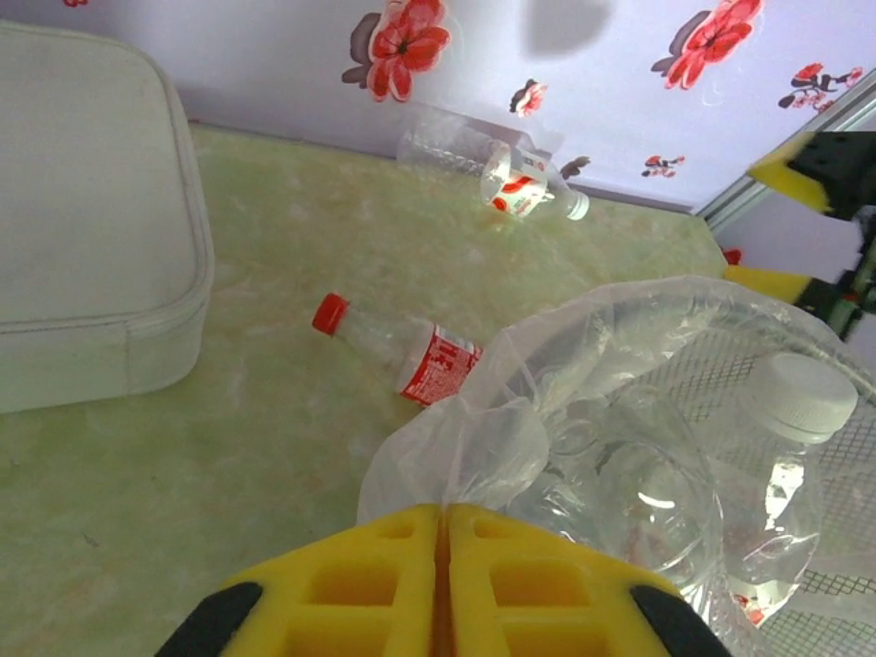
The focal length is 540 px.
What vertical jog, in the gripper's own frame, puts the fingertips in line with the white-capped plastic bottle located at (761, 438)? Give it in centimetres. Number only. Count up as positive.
-5.7

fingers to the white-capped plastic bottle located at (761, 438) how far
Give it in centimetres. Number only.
15.3

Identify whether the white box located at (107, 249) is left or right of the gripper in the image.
left

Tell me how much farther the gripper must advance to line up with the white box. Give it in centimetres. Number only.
20.5

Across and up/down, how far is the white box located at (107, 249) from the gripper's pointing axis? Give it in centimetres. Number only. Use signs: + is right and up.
[-18.7, -3.3]

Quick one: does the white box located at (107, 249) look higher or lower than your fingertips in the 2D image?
higher

